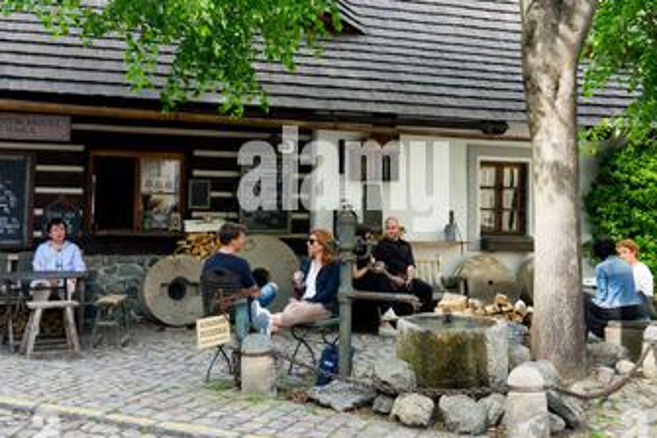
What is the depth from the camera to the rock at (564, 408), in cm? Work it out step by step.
Edges: (547, 390), (584, 424)
Real span across the line of sight ≈ 35.0 cm
Span in pixels = √((584 − 547)² + (424 − 390)²) = 50 px
Focal length ≈ 710 px
Depth = focal length × real span / span in pixels = 710 × 35.0 / 50 = 497.0 cm
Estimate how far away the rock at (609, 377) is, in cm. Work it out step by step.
Edges: (594, 375), (625, 375)
Real span across the line of sight ≈ 27.4 cm
Span in pixels = 625 − 594 = 31 px
Depth = focal length × real span / span in pixels = 710 × 27.4 / 31 = 627.5 cm
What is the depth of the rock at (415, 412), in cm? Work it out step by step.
Edges: (390, 409), (434, 409)
Real span across the line of sight ≈ 31.0 cm
Span in pixels = 434 − 390 = 44 px
Depth = focal length × real span / span in pixels = 710 × 31.0 / 44 = 500.2 cm
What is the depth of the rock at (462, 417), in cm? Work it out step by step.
Edges: (439, 413), (487, 413)
Real span across the line of sight ≈ 33.1 cm
Span in pixels = 487 − 439 = 48 px
Depth = focal length × real span / span in pixels = 710 × 33.1 / 48 = 489.6 cm
